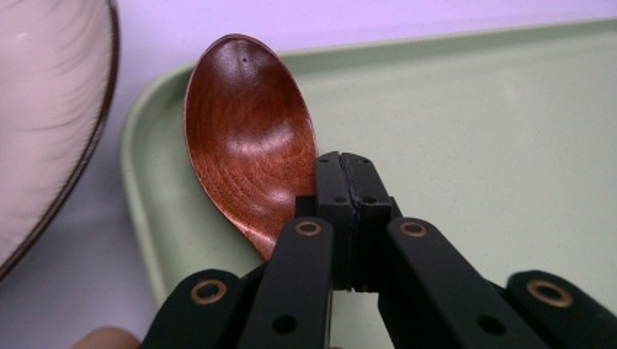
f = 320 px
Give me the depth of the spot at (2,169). Maybe 0.084 meters.
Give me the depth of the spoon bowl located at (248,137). Maybe 0.096 meters.
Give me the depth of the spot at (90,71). Maybe 0.085 meters.
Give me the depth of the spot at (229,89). Maybe 0.095 meters.
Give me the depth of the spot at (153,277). Maybe 0.080 meters.
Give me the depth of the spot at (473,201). Maybe 0.137 meters.
